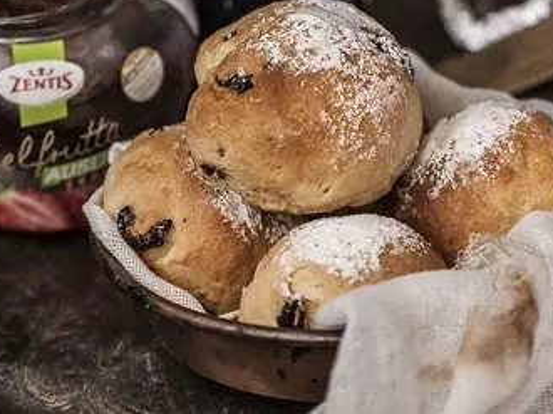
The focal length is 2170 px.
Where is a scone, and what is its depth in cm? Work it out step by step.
Location: (304, 108)
Edge pixels: (190, 103), (419, 113)
Apparent size = sqrt((419 - 190)^2 + (113 - 103)^2) = 229 px
Actual size ≈ 5.8 cm
Distance from the camera = focal length * actual size / apparent size = 2170 * 5.8 / 229 = 55.0 cm
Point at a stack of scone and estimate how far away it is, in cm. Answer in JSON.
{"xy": [324, 170], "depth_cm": 54.5}
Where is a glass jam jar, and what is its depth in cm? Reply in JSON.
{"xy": [32, 42], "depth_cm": 60.8}
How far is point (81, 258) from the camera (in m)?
0.637
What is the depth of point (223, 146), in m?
0.545
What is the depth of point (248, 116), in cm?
54.1
